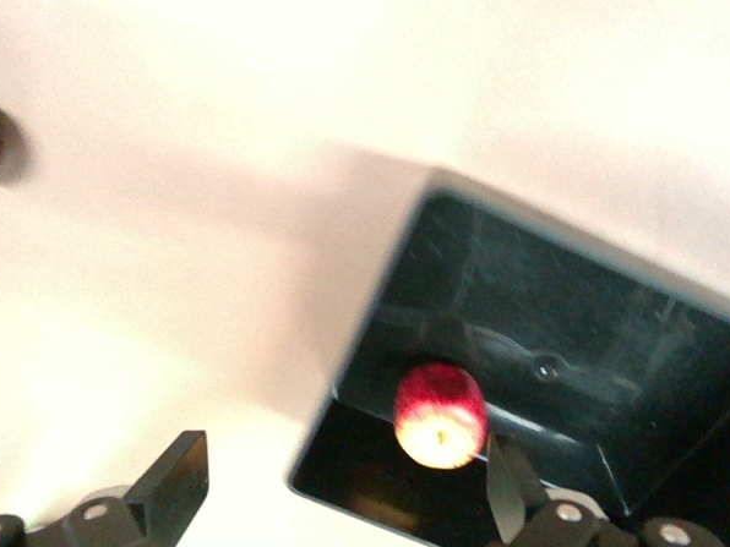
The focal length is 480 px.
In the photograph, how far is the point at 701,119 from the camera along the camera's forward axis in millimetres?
293

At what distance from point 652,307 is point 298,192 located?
27.6 centimetres

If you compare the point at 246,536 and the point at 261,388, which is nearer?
the point at 261,388

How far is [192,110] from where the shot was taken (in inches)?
13.39

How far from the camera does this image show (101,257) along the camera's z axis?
0.401 metres

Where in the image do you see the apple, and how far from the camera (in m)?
(439, 415), 0.335 m

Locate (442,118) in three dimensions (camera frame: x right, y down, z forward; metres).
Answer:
(0.052, -0.104, 0.317)

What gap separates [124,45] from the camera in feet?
1.081

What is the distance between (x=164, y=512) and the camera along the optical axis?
0.400 feet

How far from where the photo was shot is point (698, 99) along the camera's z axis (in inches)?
11.38

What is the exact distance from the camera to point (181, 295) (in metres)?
0.404

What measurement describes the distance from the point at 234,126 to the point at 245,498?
37.4cm

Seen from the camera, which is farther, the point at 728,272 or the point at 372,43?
the point at 728,272

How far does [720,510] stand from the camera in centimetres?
35.0

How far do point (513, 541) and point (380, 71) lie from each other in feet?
0.949

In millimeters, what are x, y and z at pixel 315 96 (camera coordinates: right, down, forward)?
(-34, -120, 323)

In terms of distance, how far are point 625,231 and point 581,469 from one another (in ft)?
0.724

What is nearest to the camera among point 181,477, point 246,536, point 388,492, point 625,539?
point 625,539
